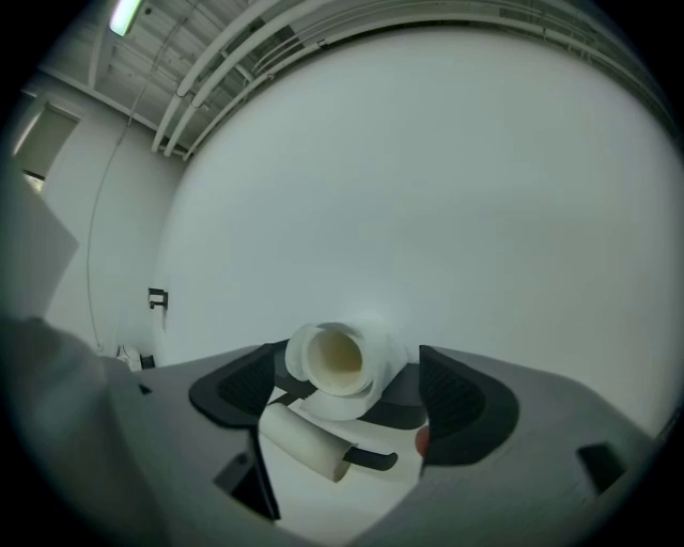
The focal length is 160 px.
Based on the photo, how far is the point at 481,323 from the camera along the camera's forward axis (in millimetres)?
142

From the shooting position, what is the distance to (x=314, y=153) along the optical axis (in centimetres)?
29.1

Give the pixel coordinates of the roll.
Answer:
[339, 362]

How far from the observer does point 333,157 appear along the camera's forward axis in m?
0.266

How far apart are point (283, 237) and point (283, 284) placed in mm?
85

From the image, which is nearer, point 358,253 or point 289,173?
point 358,253

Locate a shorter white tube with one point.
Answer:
(304, 440)

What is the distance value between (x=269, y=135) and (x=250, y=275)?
18.25 inches

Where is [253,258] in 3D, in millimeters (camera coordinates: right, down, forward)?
(-181, -24, 306)

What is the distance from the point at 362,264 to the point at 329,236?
0.226 ft

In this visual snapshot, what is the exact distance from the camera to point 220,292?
34.5cm

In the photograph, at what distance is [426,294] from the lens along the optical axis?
0.568ft

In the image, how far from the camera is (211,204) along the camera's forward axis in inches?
19.22

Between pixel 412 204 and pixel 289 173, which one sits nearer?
pixel 412 204

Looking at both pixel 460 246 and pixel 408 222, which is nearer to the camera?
pixel 460 246

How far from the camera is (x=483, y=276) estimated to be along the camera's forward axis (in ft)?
0.490

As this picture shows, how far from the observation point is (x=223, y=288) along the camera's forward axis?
1.116ft

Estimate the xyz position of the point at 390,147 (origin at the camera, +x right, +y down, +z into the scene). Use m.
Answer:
(0.080, -0.201, 0.223)
